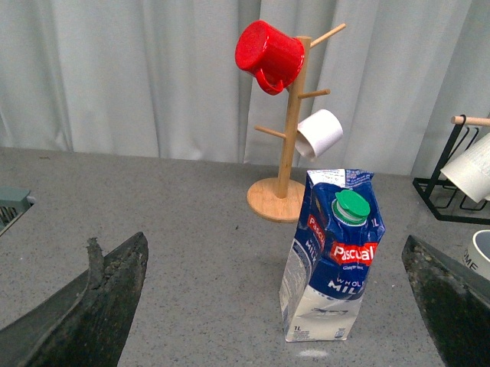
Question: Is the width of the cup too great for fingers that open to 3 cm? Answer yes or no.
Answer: Yes.

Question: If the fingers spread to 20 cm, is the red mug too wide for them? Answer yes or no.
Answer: No.

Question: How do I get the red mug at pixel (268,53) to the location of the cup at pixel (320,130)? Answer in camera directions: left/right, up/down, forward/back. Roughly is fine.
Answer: Right 10 cm, down 7 cm and forward 12 cm.

